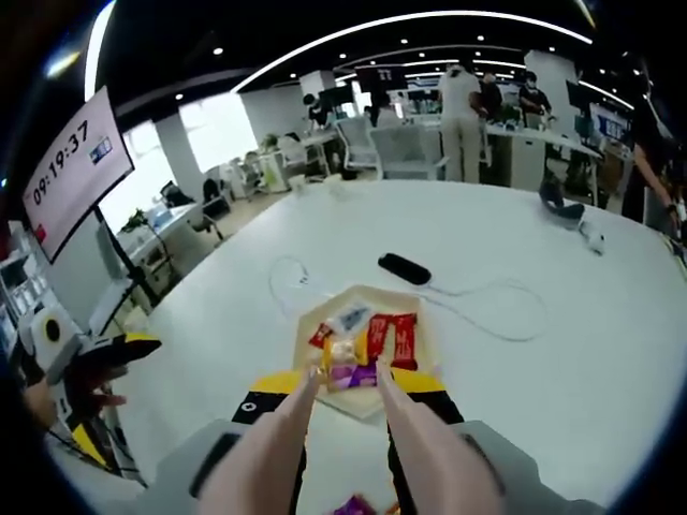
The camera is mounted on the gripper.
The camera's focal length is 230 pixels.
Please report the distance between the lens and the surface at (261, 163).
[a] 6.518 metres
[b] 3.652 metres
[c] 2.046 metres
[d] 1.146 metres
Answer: b
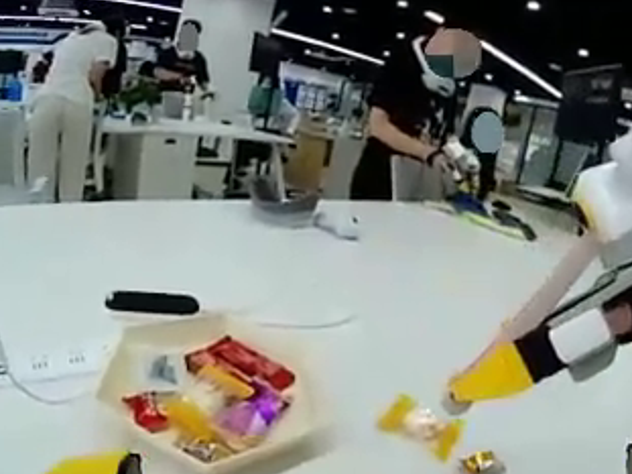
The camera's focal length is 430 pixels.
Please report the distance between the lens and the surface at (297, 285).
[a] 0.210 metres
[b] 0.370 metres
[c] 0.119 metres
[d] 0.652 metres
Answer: d
